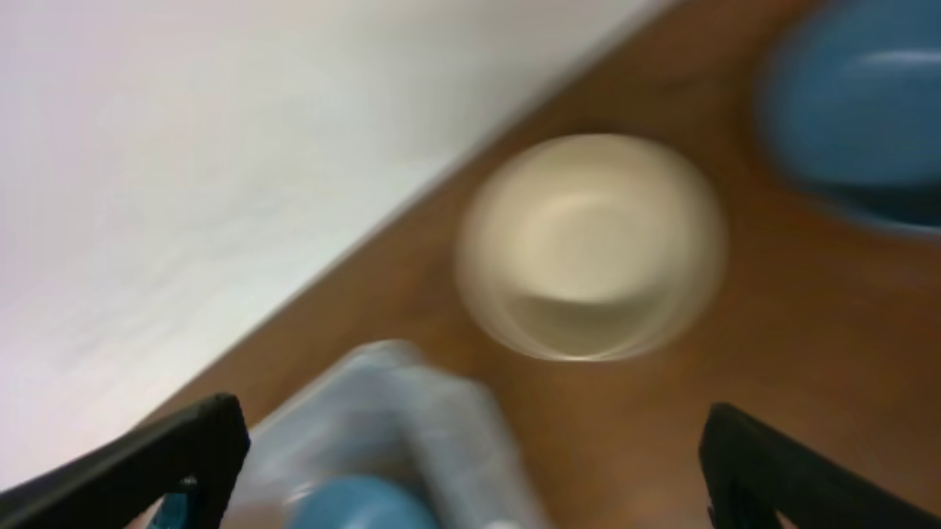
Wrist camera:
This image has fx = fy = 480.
* **horizontal and vertical gripper correction for the light blue cup at x=850, y=94:** 27.0 cm right, then 4.1 cm up
